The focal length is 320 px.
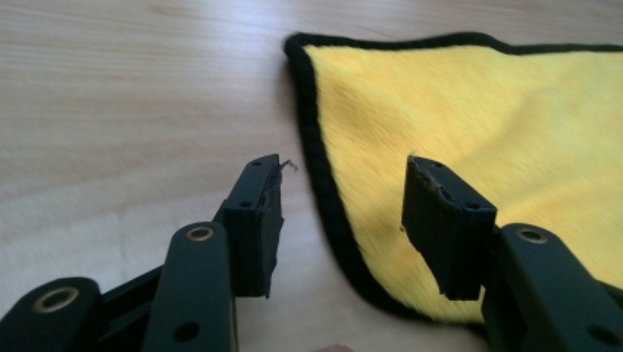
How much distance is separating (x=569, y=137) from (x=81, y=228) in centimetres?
25.7

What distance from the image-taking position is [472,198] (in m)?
0.075

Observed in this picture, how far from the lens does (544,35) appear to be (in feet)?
0.927

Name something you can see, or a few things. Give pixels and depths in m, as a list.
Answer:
- cloth [476,116]: 0.183 m

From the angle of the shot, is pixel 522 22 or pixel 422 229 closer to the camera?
pixel 422 229

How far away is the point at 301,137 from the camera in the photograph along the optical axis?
0.462ft

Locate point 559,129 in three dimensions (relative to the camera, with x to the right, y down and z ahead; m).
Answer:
(0.155, -0.029, 0.198)

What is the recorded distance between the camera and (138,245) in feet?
0.329

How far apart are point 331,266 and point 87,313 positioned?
7.8cm

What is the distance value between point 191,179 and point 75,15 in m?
0.098

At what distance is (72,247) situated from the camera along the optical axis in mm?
95

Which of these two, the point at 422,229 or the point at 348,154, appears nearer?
the point at 422,229

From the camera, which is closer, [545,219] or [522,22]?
[545,219]

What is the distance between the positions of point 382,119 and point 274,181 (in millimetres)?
78

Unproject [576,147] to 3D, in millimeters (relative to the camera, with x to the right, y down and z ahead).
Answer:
(163, -18, 195)

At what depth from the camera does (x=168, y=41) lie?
149mm

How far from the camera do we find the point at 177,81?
0.453 ft

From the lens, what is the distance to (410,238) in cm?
9.7
